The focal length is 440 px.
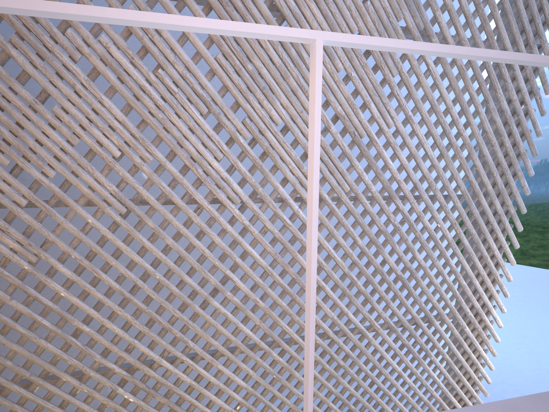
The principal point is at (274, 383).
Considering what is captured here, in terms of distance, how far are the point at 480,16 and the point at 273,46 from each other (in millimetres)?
1225

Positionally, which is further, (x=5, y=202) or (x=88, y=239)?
(x=88, y=239)

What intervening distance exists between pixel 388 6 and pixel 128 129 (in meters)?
1.37

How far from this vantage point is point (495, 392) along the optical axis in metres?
4.12

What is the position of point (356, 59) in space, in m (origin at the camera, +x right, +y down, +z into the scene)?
(0.39, -1.53, 2.09)

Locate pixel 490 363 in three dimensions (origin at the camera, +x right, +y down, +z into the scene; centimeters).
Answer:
(163, -15, 333)

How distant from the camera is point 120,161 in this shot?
293 centimetres

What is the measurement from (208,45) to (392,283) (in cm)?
151

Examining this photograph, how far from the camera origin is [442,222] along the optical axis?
2.66 meters

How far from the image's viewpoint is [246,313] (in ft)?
7.59

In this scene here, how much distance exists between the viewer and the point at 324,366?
8.72ft

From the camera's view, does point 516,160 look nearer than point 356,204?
No

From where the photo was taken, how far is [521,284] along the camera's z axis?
8857 millimetres

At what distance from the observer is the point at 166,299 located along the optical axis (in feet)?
7.13

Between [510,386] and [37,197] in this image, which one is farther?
[510,386]

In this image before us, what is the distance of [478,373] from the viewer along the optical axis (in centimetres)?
340

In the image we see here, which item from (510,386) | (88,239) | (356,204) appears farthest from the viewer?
(510,386)

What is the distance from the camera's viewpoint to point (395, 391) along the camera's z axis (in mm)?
3099

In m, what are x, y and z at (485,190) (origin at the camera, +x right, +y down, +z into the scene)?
(1.37, -1.25, 2.86)

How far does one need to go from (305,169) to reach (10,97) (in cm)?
124

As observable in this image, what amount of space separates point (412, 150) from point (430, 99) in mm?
257

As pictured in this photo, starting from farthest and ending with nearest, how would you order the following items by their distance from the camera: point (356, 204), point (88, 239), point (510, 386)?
1. point (510, 386)
2. point (356, 204)
3. point (88, 239)

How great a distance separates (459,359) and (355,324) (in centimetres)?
100
